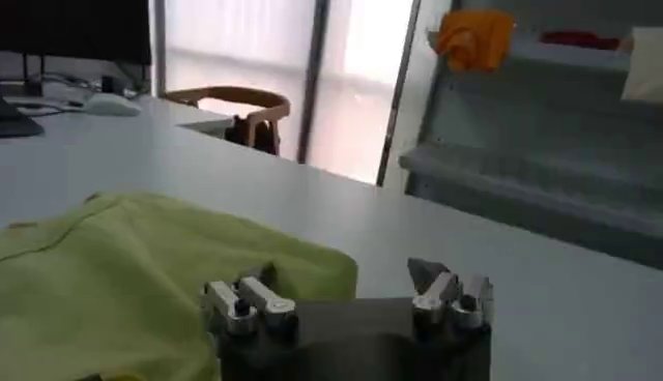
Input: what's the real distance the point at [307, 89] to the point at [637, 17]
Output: 1336mm
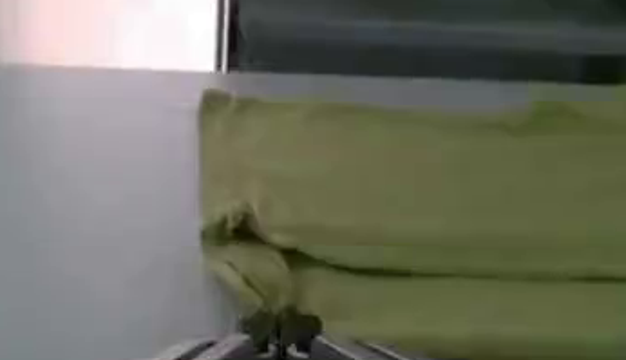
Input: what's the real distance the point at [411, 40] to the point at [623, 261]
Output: 841mm
